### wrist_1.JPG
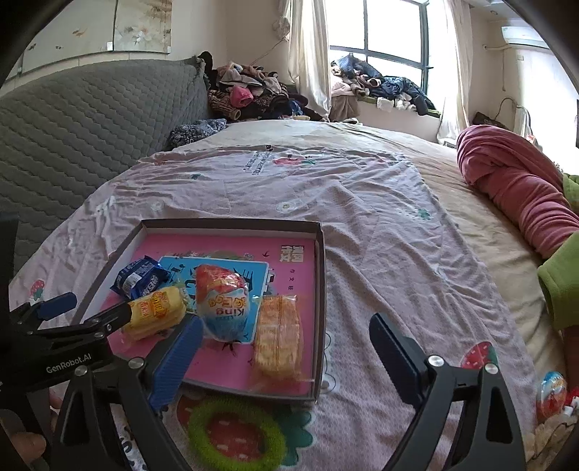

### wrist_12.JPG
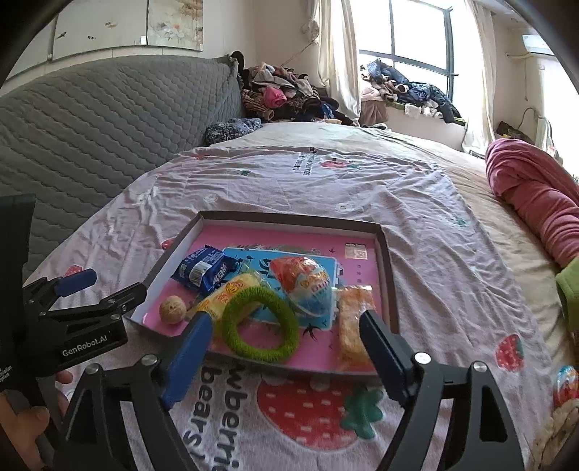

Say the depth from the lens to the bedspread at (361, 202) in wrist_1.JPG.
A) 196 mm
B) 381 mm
B) 381 mm

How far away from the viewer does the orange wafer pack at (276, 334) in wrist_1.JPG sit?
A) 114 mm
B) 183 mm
B) 183 mm

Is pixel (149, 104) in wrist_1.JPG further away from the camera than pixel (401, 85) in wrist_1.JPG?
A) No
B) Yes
A) No

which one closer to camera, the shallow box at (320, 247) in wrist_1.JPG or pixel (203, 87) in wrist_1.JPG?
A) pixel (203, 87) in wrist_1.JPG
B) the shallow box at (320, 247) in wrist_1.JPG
B) the shallow box at (320, 247) in wrist_1.JPG

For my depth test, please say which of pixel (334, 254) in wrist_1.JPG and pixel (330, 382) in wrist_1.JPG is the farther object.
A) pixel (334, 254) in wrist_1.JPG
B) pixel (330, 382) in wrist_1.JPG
A) pixel (334, 254) in wrist_1.JPG

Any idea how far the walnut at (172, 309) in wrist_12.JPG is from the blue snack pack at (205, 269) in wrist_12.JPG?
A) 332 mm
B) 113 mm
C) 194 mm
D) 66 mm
D) 66 mm

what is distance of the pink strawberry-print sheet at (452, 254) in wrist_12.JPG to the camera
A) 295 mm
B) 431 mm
A) 295 mm

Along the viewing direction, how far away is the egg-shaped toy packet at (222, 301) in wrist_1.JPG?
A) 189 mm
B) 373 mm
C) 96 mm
A) 189 mm

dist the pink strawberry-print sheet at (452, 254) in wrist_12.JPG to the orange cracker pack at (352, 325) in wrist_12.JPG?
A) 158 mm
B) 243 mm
B) 243 mm

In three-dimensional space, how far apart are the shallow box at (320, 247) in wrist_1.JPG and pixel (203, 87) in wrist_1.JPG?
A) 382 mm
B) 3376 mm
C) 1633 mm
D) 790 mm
C) 1633 mm

